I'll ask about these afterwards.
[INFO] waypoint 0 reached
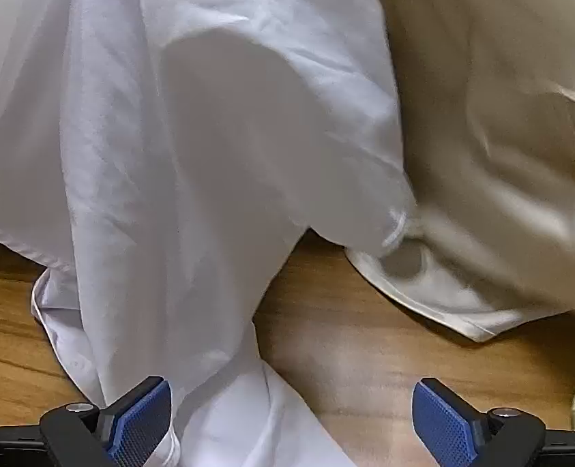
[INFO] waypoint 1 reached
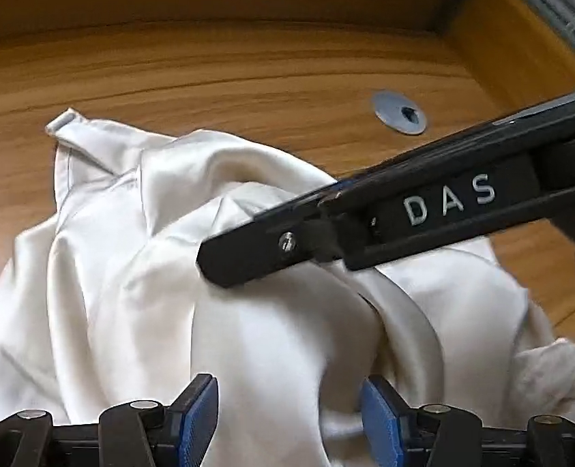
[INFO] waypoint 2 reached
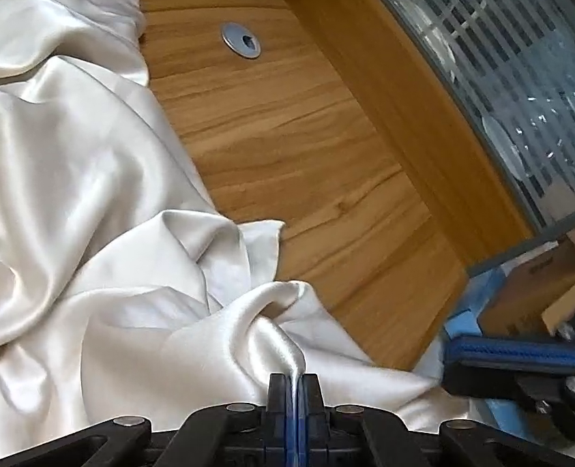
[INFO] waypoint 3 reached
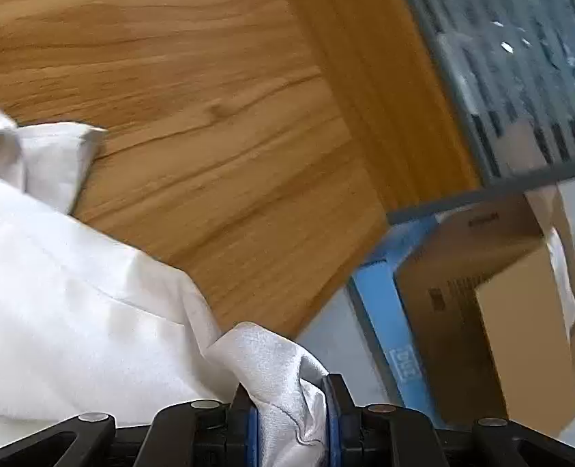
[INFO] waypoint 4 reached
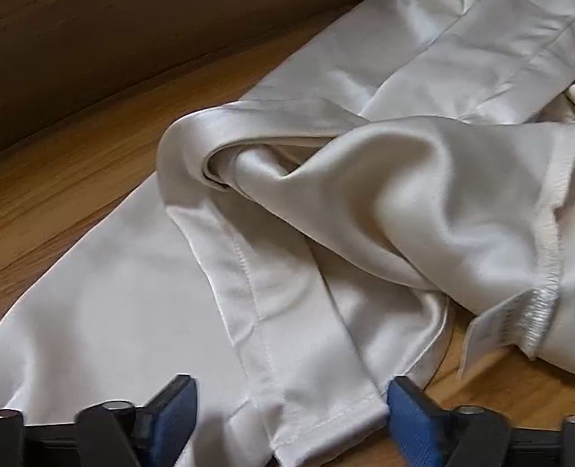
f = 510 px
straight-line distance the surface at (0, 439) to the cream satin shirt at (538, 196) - 0.194 m
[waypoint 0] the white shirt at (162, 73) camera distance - 0.193 m
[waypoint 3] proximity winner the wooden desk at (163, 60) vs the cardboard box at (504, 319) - The wooden desk
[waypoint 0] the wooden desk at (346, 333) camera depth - 0.338 m
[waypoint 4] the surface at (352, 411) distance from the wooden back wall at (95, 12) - 0.269 m
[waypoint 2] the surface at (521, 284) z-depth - 0.849 m
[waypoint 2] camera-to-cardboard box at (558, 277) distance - 0.742 m
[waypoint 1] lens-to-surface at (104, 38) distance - 0.407 m
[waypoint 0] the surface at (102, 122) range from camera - 0.205 m
